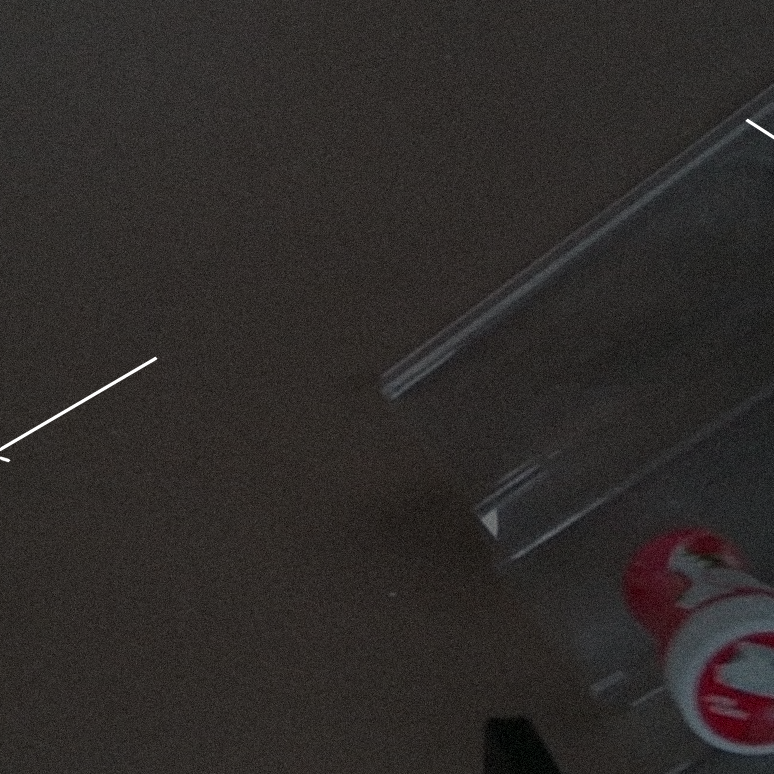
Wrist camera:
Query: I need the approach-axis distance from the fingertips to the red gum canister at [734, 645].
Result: 150 millimetres
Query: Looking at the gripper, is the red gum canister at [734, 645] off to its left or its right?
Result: Right
